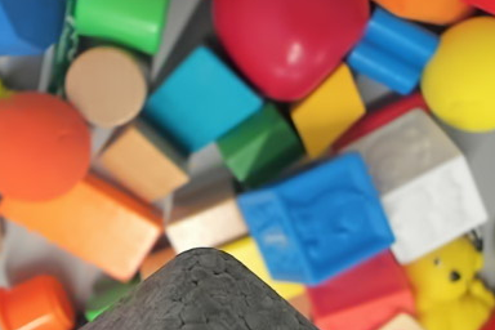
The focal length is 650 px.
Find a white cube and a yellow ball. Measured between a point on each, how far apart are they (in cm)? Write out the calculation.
White cube: pixel (428, 182), depth ≈ 34.8 cm
Yellow ball: pixel (482, 72), depth ≈ 34.2 cm
Offset in the image plane ≈ 6.3 cm
Depth offset = 34.8 - 34.2 = 0.6 cm
Straight-line distance = √(offset in the image plane² + depth offset²) = √(6.3² + 0.6²) = 6.3 cm
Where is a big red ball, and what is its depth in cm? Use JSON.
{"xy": [291, 14], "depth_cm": 31.7}
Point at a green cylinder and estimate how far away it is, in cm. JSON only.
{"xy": [123, 3], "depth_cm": 34.3}
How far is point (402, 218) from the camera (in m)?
0.36
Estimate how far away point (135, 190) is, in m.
0.41
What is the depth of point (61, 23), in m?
0.36
